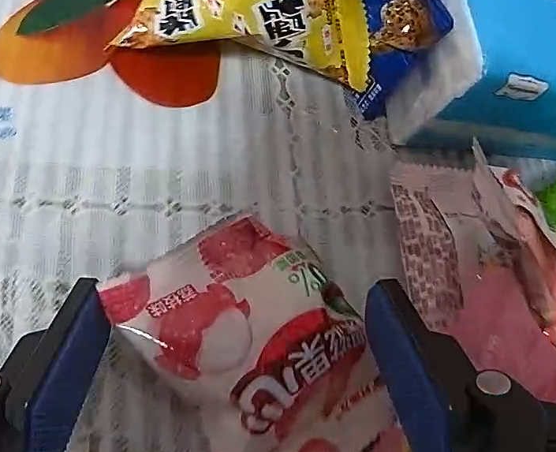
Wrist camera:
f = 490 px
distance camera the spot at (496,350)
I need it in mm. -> ~116 millimeters.
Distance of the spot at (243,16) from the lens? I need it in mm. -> ~132 millimeters.
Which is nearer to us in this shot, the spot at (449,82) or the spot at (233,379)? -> The spot at (233,379).
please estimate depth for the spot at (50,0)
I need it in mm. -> ~150 millimeters.
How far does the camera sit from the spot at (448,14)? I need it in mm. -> ~130 millimeters.
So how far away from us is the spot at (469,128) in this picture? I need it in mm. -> ~159 millimeters.
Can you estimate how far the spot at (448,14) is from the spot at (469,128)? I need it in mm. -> ~44 millimeters.
